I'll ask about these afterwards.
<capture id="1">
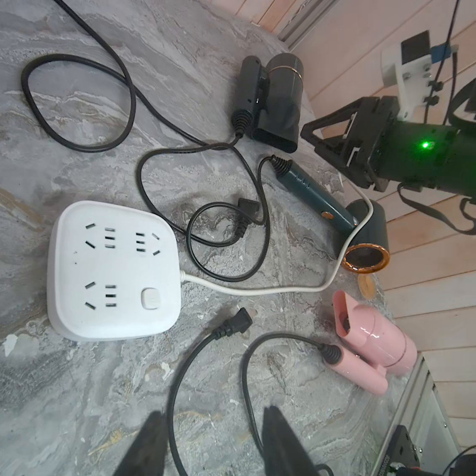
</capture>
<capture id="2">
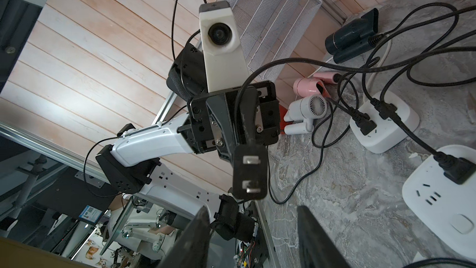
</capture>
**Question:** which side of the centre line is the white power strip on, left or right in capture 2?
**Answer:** right

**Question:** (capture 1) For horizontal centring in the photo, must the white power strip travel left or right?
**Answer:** right

